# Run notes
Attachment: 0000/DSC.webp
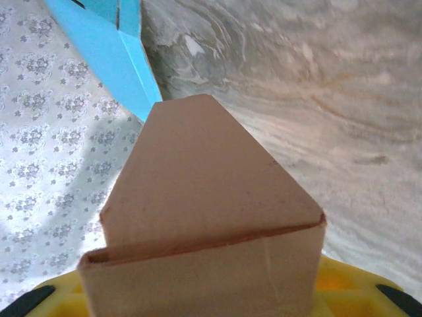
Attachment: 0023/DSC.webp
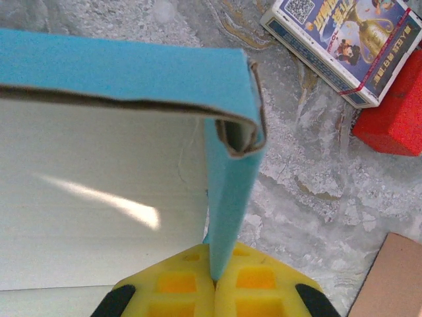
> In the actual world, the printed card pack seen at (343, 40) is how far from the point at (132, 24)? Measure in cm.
approximately 11.9 cm
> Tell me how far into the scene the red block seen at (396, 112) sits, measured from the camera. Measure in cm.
approximately 15.0 cm
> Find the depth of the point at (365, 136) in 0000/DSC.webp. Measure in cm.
approximately 13.5 cm
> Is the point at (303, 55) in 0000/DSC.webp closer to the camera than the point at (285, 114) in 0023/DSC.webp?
yes
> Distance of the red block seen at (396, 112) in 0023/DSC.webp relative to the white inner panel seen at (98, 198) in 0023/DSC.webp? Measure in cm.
approximately 16.7 cm
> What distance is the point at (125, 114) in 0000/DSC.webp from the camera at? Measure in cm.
approximately 72.6 cm
